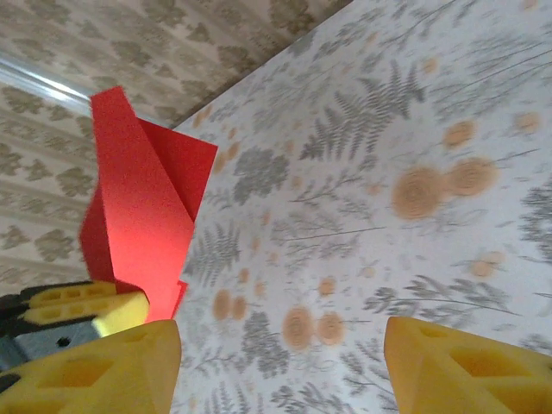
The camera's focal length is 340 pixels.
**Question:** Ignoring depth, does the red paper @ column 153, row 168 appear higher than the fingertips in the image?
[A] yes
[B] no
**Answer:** A

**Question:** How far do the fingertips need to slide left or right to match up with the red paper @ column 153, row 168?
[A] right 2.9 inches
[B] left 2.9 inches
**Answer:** B

